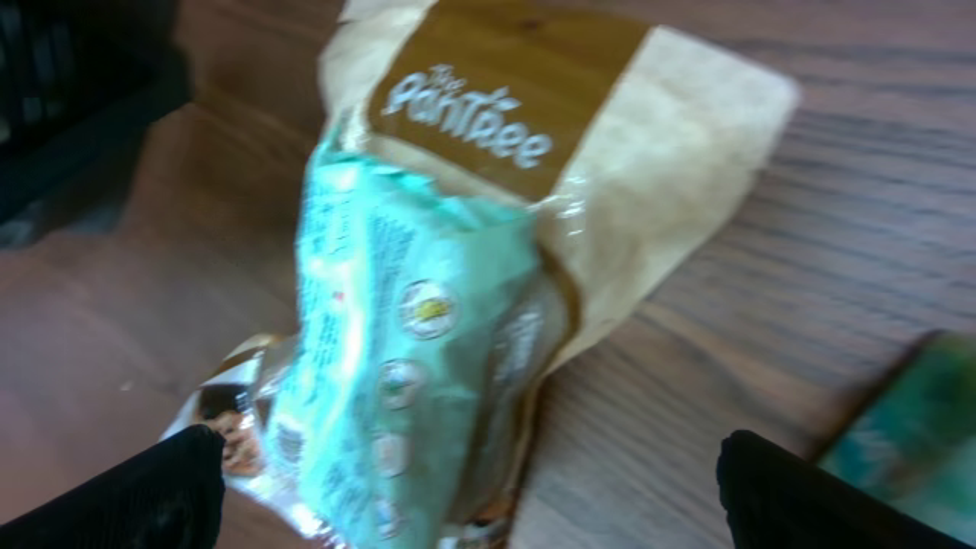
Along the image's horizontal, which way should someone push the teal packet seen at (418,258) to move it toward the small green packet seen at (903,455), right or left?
right
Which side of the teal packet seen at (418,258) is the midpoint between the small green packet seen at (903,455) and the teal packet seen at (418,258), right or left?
right
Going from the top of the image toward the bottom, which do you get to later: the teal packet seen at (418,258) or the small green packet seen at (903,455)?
the small green packet
